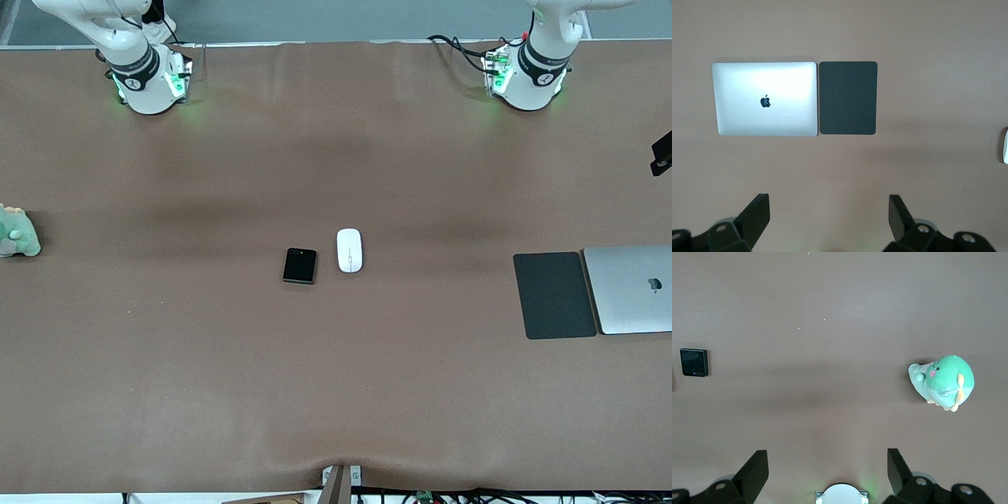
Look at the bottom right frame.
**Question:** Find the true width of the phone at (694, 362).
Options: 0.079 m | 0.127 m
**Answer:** 0.079 m

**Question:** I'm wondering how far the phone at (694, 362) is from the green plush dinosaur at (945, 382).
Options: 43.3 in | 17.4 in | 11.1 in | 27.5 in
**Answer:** 27.5 in

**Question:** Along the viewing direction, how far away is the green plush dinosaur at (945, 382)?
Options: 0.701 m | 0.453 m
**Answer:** 0.453 m

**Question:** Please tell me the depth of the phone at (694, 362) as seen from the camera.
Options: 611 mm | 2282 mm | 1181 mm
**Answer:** 611 mm

